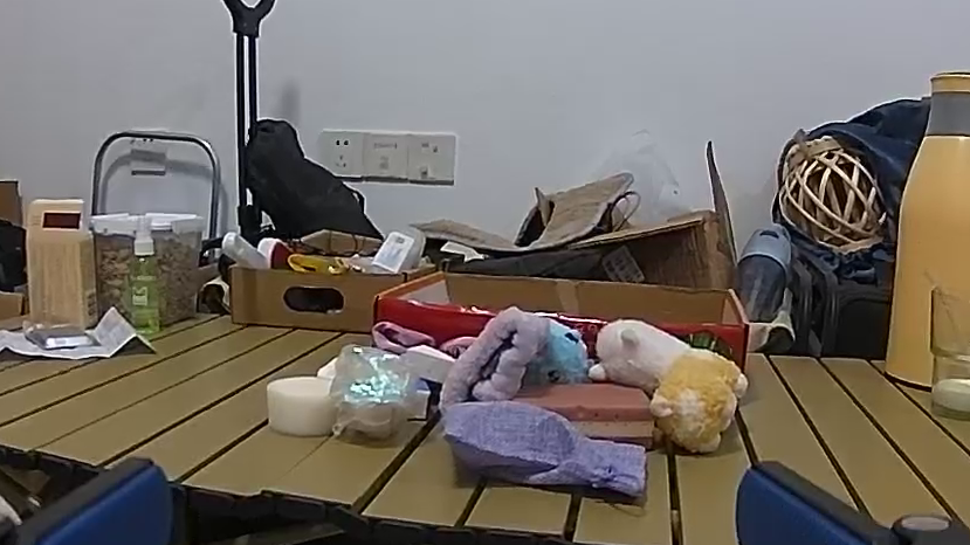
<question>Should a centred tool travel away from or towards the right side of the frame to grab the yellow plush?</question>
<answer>Towards</answer>
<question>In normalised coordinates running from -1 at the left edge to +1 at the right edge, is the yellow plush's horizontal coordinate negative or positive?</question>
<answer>Positive</answer>
